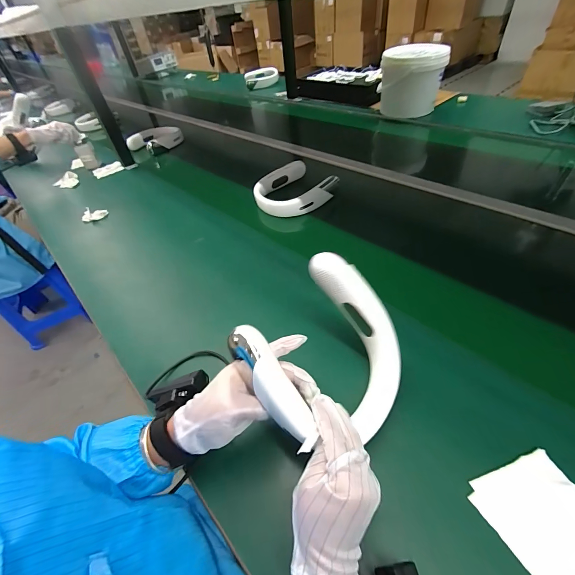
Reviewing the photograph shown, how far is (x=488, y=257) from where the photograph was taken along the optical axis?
1.38 meters

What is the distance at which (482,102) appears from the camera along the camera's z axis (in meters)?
1.22

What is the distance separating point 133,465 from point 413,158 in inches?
57.81

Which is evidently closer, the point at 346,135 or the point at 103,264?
the point at 103,264

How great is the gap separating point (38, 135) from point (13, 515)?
49.97 inches

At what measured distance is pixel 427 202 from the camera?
4.932 ft

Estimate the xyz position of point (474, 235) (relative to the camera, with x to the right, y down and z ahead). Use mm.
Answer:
(907, -250, 1411)

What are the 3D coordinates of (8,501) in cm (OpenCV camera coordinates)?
(-17.6, 13.5, 18.4)

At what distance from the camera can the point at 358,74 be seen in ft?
4.71

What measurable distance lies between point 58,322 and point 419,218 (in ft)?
6.67

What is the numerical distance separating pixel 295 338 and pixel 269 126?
1.52 metres

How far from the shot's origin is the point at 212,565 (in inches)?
10.92

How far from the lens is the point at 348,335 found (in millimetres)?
470

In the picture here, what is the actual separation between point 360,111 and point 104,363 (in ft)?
5.51

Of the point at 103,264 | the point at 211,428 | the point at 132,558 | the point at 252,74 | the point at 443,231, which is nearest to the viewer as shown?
the point at 132,558

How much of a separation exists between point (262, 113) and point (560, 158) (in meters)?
1.28

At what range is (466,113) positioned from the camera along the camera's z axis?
1.20 metres

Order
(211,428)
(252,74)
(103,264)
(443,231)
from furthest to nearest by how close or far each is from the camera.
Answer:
(252,74) > (443,231) > (103,264) > (211,428)

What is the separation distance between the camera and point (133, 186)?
1.03 metres

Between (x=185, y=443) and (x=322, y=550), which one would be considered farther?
(x=185, y=443)

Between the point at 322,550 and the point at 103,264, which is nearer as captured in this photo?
the point at 322,550

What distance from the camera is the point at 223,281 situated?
64.6 cm

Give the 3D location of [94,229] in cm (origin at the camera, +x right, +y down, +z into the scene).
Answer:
(-55.3, -16.6, 83.2)
